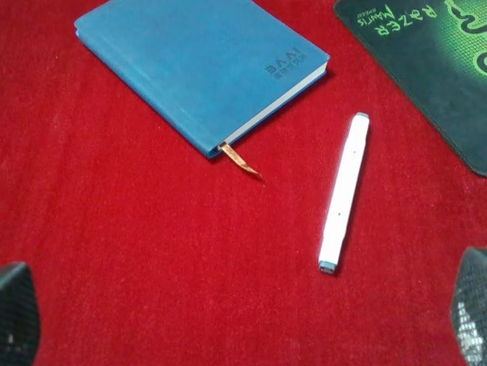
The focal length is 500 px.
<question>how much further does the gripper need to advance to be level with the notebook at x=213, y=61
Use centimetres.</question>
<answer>around 37.3 cm</answer>
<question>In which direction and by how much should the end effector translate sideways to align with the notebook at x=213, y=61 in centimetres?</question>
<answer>1.3 cm left</answer>
